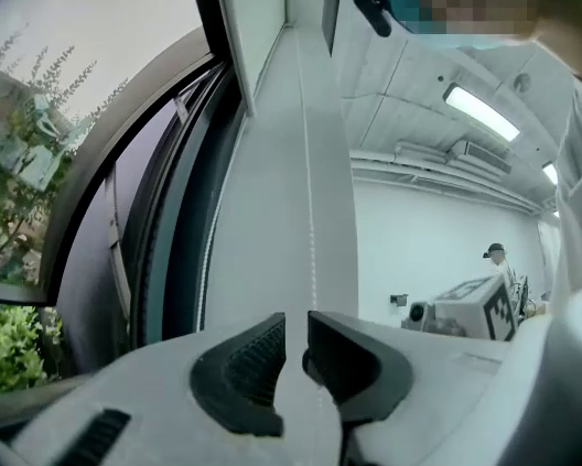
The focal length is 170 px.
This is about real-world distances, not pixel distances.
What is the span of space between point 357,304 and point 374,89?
1.79 meters

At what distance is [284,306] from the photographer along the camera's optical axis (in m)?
0.22

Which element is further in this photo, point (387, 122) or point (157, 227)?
point (387, 122)

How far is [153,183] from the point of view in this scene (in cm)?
23.5

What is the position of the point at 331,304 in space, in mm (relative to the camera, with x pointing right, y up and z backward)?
(57, -102, -221)

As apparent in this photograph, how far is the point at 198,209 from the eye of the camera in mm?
227

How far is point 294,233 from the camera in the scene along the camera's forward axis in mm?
252

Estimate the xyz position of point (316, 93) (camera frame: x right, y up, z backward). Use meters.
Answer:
(0.066, 0.354, -0.345)

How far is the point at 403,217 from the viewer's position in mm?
1837

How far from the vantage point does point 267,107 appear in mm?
330

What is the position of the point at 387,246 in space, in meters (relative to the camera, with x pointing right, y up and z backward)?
(1.103, -0.150, -1.747)

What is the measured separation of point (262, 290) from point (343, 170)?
24.2 cm

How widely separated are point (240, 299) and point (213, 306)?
45mm

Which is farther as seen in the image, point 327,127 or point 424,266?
point 424,266

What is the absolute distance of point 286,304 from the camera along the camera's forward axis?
0.22m

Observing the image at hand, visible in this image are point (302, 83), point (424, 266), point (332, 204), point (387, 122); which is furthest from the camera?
point (424, 266)

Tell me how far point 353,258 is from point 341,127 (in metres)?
0.27

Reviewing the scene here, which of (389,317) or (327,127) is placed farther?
(389,317)

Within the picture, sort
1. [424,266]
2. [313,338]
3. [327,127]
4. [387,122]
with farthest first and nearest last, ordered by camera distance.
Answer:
[424,266] → [387,122] → [327,127] → [313,338]

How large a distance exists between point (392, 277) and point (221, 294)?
1935 mm

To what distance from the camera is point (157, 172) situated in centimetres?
24.1

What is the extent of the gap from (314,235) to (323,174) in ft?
0.36

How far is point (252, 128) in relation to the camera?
311 mm
